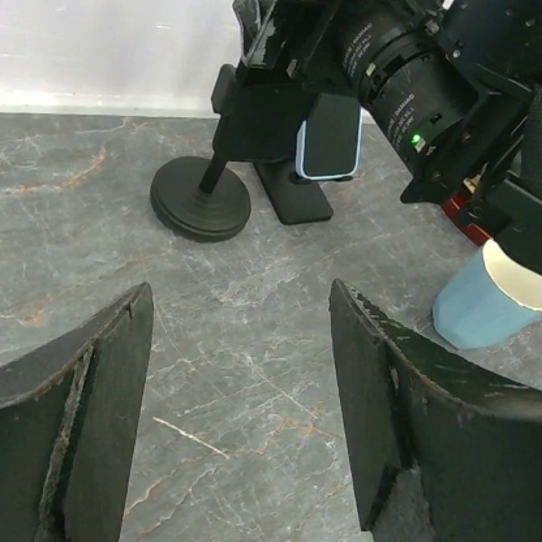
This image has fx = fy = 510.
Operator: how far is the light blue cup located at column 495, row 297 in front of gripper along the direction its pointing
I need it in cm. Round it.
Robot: Roughly 17 cm.
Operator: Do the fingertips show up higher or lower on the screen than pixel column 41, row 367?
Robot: Higher.
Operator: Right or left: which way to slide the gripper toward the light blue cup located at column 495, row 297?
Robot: Right.
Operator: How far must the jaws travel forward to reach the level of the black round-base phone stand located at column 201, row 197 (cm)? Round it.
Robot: Roughly 30 cm.
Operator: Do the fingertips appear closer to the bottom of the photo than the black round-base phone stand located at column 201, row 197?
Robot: Yes.
